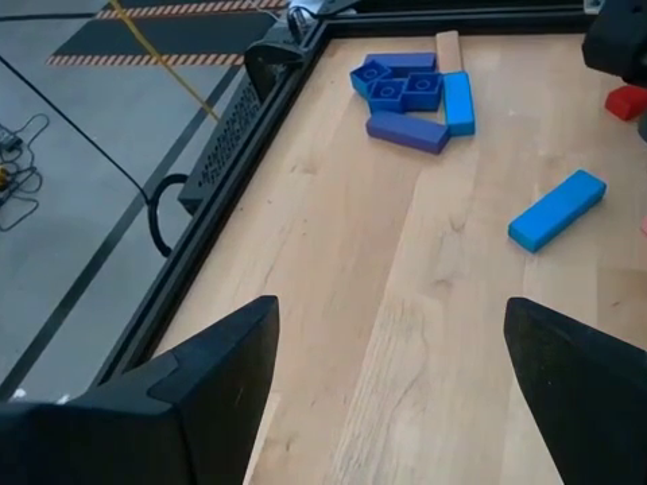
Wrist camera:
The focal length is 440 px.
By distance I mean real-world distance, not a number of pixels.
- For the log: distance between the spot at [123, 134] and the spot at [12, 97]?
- roughly 104.0 cm
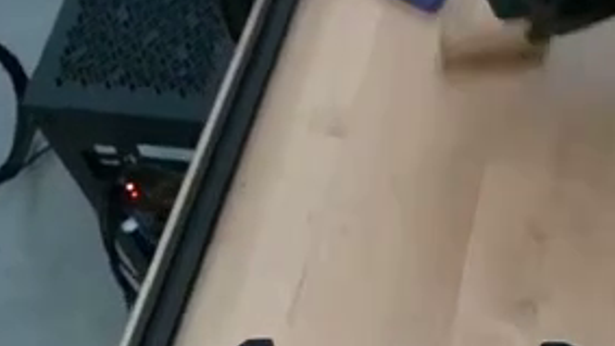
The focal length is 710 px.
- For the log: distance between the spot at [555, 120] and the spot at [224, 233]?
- roughly 23.9 cm
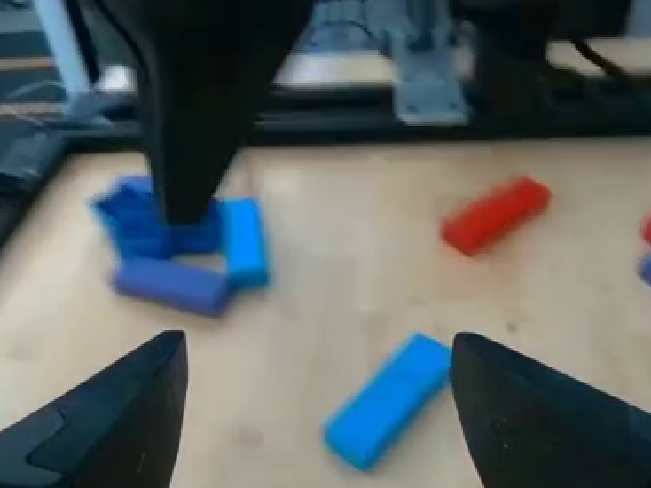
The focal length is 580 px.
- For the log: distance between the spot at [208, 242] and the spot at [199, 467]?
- roughly 15.7 cm
